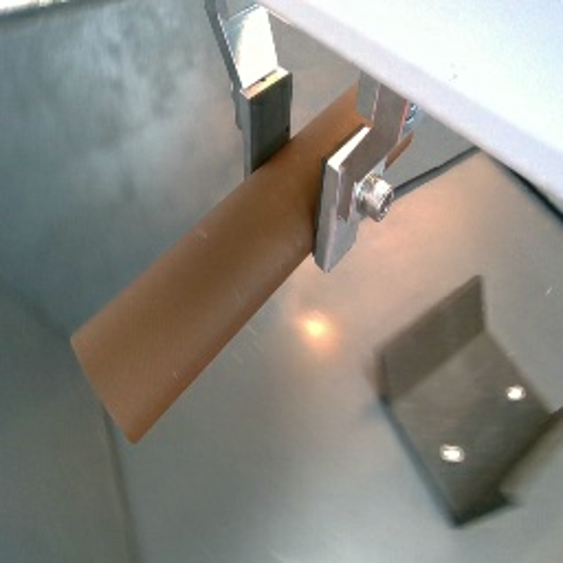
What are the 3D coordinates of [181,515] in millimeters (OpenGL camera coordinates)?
(-68, -126, -247)

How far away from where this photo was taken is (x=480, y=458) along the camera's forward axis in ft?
0.870

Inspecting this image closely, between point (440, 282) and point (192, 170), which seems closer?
point (192, 170)

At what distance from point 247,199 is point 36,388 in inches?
8.01

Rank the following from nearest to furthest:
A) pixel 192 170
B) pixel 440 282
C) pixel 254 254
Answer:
1. pixel 254 254
2. pixel 192 170
3. pixel 440 282

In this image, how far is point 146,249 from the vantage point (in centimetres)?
30.0

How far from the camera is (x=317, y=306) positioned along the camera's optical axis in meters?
0.331

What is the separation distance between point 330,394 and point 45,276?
0.803ft

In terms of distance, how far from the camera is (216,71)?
31.4 cm

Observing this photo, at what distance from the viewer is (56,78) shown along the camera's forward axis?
10.57 inches

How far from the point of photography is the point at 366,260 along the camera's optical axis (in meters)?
0.359

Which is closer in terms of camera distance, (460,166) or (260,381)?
(260,381)

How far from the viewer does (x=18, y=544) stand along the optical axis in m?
0.188

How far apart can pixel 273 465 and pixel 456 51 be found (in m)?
0.247

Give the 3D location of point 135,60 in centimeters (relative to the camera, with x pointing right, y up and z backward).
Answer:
(-11.8, 14.2, -28.8)

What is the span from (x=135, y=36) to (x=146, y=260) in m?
0.142

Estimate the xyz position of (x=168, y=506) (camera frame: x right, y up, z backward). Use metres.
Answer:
(-0.078, -0.122, -0.250)

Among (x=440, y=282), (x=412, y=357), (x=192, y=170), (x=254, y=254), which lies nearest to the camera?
(x=254, y=254)

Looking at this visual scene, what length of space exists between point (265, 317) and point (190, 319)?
209mm

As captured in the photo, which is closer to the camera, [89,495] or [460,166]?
[89,495]

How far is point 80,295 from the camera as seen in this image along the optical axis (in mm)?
284

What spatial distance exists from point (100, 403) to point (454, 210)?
393 millimetres

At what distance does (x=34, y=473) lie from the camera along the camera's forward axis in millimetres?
210
